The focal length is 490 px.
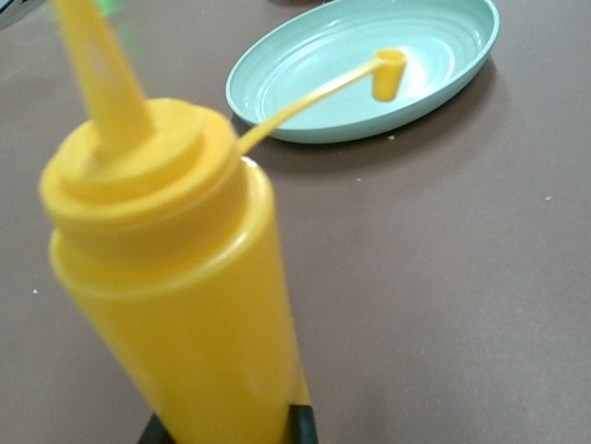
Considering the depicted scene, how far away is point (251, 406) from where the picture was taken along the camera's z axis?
0.109 m

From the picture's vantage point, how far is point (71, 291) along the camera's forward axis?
0.079 metres

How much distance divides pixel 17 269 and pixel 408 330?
0.281 m

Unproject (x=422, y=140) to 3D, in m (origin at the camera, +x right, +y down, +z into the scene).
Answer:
(0.078, -0.049, 0.309)

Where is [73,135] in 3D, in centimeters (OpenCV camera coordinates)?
(-3.6, -1.4, 7.8)

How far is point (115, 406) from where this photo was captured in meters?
0.233

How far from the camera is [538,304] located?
0.689ft

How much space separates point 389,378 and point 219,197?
155 millimetres

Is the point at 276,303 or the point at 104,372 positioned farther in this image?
the point at 104,372

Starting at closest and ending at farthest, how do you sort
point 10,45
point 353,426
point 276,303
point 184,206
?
point 184,206, point 276,303, point 353,426, point 10,45

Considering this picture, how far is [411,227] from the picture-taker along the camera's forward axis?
0.262 metres

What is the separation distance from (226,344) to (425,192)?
0.208m

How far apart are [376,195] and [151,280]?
222 millimetres

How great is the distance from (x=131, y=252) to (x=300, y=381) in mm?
81

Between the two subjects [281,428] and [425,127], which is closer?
[281,428]

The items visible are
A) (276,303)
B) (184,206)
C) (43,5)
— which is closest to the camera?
(184,206)

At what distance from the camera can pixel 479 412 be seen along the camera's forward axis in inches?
7.25

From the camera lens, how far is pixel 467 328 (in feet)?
0.693

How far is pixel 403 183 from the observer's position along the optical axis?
287 millimetres

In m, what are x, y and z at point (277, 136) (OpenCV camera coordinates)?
(-0.012, -0.057, 0.335)

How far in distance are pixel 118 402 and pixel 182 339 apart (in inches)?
6.96

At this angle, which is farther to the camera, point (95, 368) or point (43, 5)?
point (43, 5)

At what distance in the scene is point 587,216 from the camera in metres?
0.235
